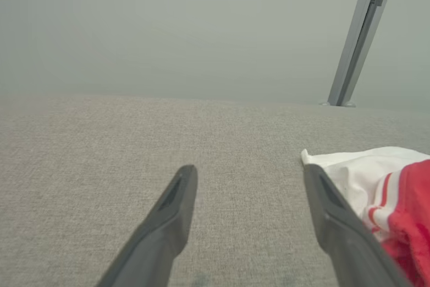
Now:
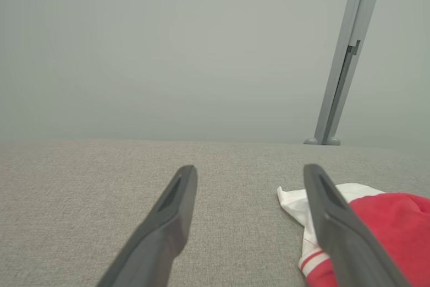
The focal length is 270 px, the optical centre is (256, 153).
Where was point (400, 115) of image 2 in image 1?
[423, 78]
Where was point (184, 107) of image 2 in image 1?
[184, 64]
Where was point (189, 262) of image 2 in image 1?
[194, 243]
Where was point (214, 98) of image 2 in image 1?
[217, 55]
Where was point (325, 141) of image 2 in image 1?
[340, 104]
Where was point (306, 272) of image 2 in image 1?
hidden
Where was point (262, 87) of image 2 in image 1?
[272, 42]
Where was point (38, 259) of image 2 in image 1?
out of view
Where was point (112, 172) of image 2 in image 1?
[97, 129]
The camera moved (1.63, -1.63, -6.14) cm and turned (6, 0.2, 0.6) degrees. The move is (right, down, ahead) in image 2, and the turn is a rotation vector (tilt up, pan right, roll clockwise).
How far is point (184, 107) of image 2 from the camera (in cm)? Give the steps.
Match in image 1: (184, 64)
Lens distortion: small
Without the rotation = (184, 64) rotated by (-6, -0.2, -0.6) degrees = (184, 95)
Disparity in y = 95 - 107 = -12 px
Pixels from centre = 95 - 153 = -58 px
Depth = (focal length * move down - pixels from centre * move ahead) / disparity = (270 * (-1.63) - (-58) * (-6.14)) / (-12) = (-440.1 - 356.12) / (-12) = -796.22 / (-12) = 66.4 cm
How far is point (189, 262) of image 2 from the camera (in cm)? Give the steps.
Match in image 1: (194, 243)
Lens distortion: small
Without the rotation = (194, 243) rotated by (-6, -0.2, -0.6) degrees = (192, 276)
Disparity in y = 276 - 262 = 14 px
Pixels from centre = 276 - 153 = 123 px
Depth = (focal length * move down - pixels from centre * move ahead) / disparity = (270 * (-1.63) - 123 * (-6.14)) / 14 = (-440.1 - (-755.22)) / 14 = 315.12 / 14 = 22.5 cm
